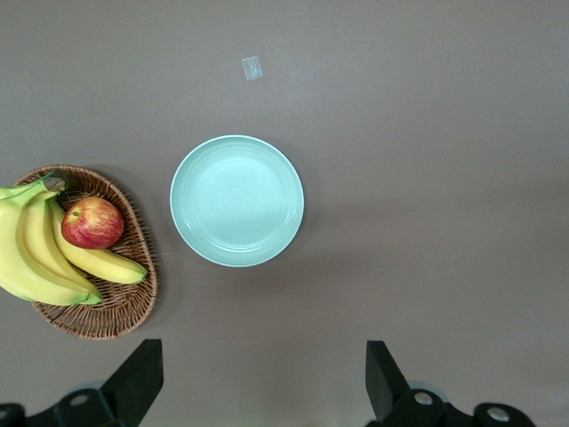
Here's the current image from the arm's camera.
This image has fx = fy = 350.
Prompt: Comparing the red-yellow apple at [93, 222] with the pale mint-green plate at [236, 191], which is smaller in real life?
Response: the red-yellow apple

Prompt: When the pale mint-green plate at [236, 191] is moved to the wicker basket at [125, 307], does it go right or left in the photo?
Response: left

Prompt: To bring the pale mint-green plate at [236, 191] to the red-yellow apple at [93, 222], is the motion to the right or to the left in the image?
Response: left

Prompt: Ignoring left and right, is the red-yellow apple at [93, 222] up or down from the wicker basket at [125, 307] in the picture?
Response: up

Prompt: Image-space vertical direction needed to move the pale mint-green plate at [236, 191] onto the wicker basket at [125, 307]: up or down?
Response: down

